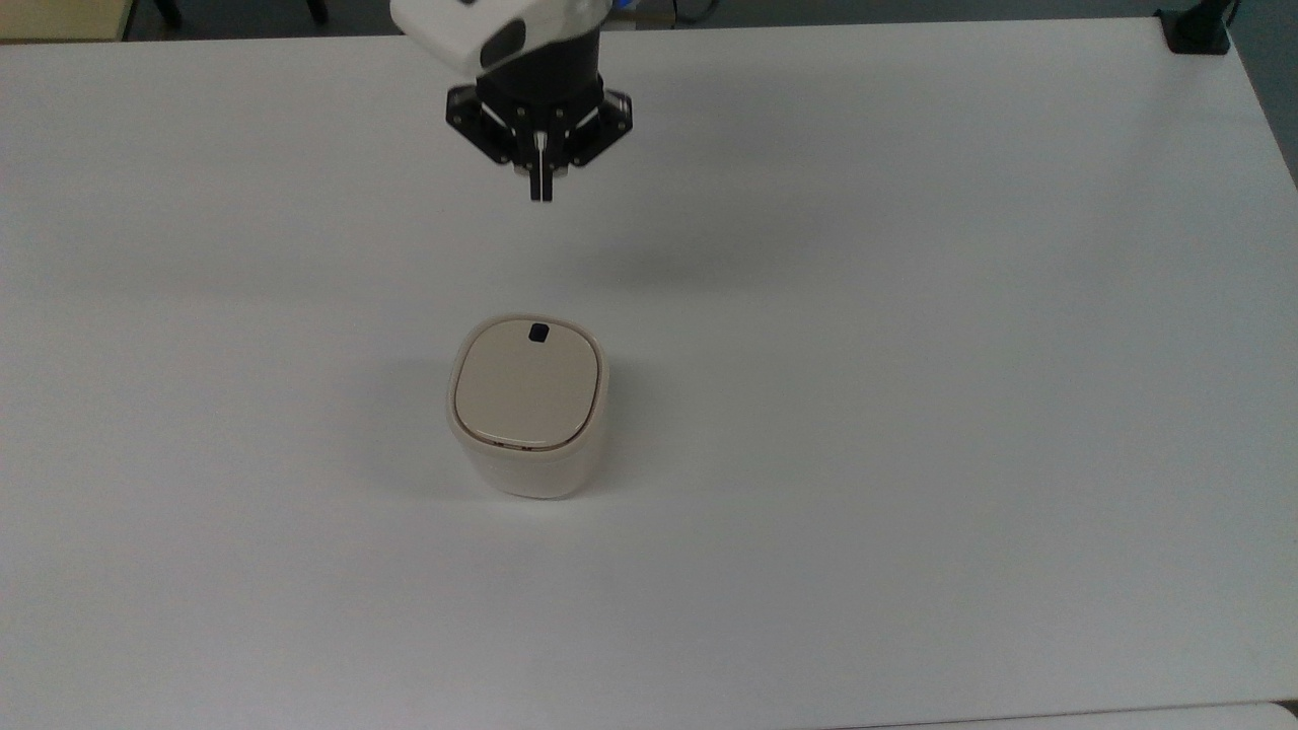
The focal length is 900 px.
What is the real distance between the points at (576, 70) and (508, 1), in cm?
8.3
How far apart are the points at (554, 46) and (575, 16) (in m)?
0.026
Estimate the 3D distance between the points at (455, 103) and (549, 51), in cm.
10.3
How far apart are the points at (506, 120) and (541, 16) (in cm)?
12.7
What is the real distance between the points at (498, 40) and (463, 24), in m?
0.021
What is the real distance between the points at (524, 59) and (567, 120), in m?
0.072
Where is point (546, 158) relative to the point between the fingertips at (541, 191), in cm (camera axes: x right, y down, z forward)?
0.9, -1.4, -4.8
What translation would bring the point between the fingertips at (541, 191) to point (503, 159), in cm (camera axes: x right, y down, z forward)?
-2.1, -1.3, -5.1
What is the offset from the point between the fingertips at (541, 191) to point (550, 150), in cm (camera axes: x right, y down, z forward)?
1.3, -1.8, -5.5
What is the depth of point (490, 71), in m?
0.565
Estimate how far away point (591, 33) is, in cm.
54.5
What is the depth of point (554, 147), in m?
0.631
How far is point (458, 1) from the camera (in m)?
0.481
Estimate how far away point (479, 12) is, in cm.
47.8
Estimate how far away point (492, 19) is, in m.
0.477
